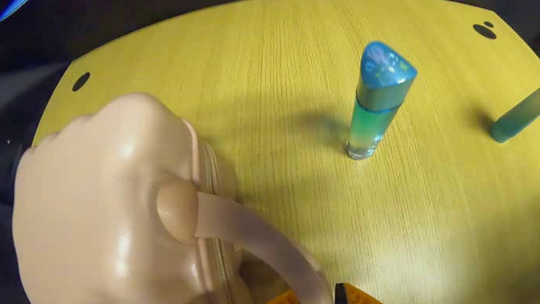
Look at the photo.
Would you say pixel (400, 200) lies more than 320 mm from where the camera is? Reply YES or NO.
NO
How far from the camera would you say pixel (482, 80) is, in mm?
267 mm
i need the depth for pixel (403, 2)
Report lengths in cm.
35.8 cm
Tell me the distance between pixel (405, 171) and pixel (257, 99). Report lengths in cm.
19.8 cm
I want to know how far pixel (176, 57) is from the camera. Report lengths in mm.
373 mm
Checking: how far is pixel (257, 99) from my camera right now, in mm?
307 mm
